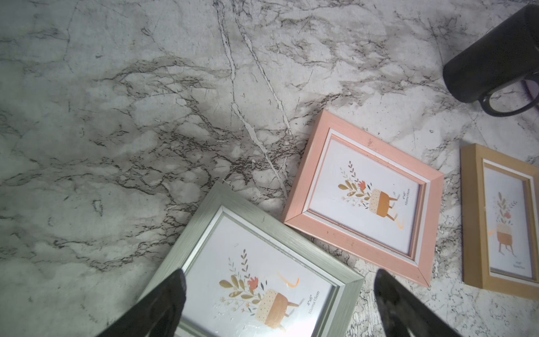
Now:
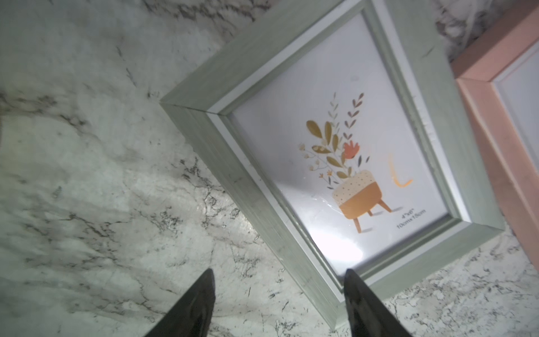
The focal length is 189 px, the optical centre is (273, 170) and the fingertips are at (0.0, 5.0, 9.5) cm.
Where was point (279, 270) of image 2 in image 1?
out of view
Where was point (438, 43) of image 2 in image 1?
[265, 214]
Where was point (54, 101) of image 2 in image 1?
out of view
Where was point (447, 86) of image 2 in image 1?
[281, 227]
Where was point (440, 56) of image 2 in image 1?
[270, 218]
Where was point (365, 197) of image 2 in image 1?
[277, 306]
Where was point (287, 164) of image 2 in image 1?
[217, 315]
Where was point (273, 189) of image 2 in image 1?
out of view
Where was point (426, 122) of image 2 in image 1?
[283, 247]
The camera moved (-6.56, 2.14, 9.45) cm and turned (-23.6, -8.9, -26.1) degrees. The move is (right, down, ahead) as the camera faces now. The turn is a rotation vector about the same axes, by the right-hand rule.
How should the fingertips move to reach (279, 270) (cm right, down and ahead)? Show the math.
In image 1: out of view, so can't triangulate
Depth ≈ 16.0 cm
Right of the camera ≈ 0.5 cm
Down from the camera ≈ 7.9 cm
From the fingertips = (right, down, depth) − fingertips = (0.5, 7.9, 16.0) − (0.0, 5.0, 9.5) = (0.5, 2.9, 6.5) cm
If I closed now, would that point be between the fingertips? no
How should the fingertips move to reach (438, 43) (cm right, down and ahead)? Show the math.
In image 1: (265, 214)
Lens distortion: small
With the camera's turn undone = (265, 214) rotated by (23.6, 8.9, 26.1) degrees = (293, 136)
Parallax in x = 293 − 438 = -145 px
Pixels from centre = 293 − 273 = 20 px
Depth = (focal length × move right − pixels from centre × move ahead) / parallax = (189 × (-6.56) − 20 × 9.45) / (-145) = (-1239.84 − 189) / (-145) = -1428.84 / (-145) = 9.9 cm
Right of the camera ≈ 8.6 cm
Down from the camera ≈ -6.2 cm
From the fingertips = (right, down, depth) − fingertips = (8.6, -6.2, 9.9) − (0.0, 5.0, 9.5) = (8.6, -11.2, 0.4) cm
If I closed now, would that point be between the fingertips? no
